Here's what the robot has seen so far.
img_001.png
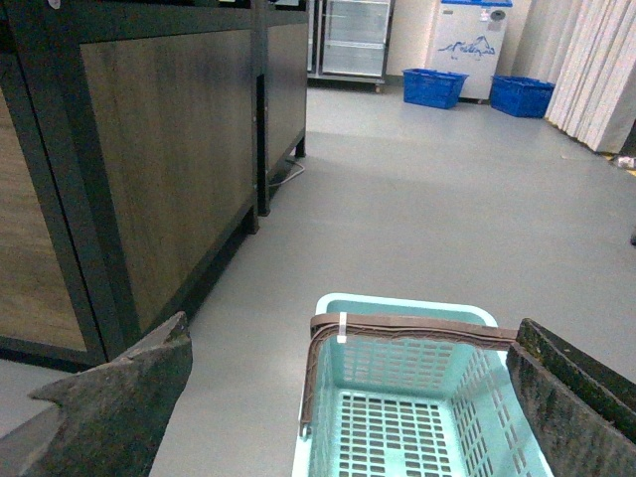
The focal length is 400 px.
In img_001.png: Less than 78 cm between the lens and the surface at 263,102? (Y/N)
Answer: N
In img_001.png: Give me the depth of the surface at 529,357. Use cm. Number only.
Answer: 9.3
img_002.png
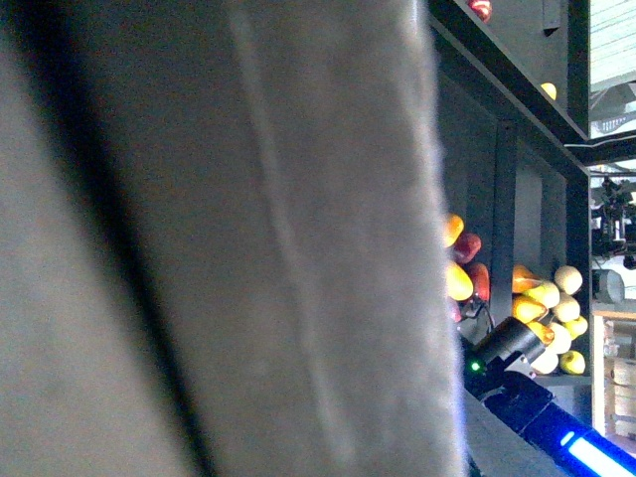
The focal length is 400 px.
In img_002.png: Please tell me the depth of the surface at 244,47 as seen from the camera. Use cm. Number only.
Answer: 7.5
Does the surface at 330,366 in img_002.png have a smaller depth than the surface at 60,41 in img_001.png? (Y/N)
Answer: Y
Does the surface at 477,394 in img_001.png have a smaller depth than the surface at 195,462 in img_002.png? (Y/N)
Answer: N
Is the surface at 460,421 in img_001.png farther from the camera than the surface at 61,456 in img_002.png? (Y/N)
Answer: Y
